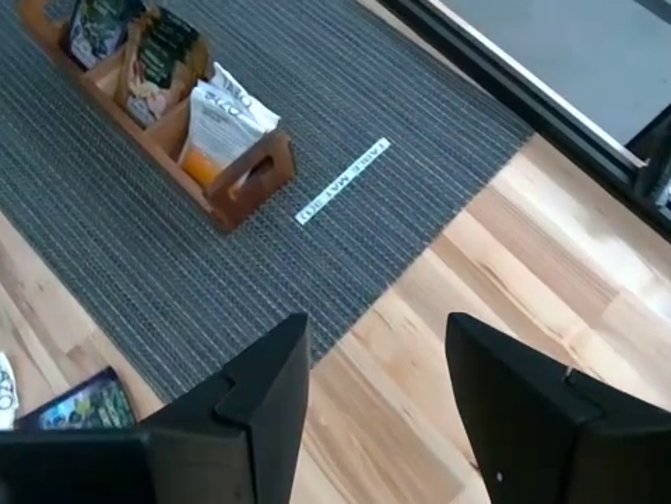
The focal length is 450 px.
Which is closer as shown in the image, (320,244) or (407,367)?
(407,367)

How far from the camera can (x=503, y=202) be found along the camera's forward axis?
360mm

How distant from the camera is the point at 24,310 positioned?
1.129 feet

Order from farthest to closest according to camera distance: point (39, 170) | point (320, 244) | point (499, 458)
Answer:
point (39, 170)
point (320, 244)
point (499, 458)

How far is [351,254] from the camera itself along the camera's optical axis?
0.35 m

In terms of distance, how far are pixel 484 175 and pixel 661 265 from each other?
14.8 centimetres

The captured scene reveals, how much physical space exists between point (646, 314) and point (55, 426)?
1.410ft

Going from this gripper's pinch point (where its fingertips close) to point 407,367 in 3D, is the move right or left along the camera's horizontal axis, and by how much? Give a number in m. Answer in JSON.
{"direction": "right", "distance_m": 0.040}

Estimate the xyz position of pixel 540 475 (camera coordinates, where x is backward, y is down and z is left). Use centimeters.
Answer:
(-6.6, 3.3, -3.0)

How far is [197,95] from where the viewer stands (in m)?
0.33

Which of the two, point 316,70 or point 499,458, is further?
point 316,70

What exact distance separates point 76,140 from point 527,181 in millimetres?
382

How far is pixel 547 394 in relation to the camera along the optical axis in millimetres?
65

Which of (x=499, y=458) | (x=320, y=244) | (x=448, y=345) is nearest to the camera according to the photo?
(x=499, y=458)

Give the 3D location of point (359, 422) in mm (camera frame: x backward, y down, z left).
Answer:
(-312, 117, -17)

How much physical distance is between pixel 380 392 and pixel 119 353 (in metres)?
0.19

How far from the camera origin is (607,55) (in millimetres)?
1397

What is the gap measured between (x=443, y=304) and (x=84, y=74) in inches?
12.94

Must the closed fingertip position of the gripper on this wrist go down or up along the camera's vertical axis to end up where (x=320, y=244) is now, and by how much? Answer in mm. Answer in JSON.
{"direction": "up", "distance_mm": 25}

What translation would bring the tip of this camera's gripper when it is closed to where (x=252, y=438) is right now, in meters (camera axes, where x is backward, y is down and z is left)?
(0.049, 0.006, 0.023)

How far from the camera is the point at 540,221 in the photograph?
35.3 centimetres

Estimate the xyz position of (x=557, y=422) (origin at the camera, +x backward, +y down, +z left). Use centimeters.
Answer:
(-6.1, 2.3, -3.0)

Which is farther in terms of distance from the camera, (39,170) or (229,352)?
(39,170)

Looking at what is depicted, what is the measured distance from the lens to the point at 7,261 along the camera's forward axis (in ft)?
1.17

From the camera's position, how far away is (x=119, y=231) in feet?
1.19

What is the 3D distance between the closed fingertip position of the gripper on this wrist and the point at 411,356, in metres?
0.23

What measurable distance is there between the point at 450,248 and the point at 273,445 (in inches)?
11.70
